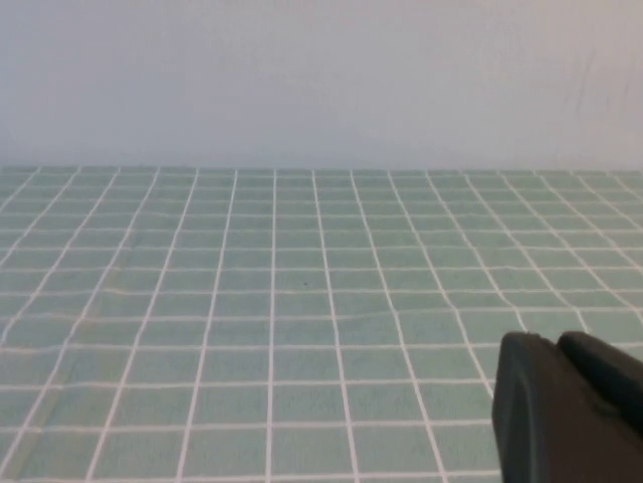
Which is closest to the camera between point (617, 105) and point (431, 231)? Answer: point (431, 231)
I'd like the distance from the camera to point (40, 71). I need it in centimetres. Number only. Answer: 69.5
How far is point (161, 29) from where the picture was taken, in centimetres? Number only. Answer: 67.7
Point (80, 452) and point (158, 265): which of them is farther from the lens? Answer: point (158, 265)
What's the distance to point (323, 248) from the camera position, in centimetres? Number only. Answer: 57.6
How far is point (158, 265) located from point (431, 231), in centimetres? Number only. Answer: 26.9
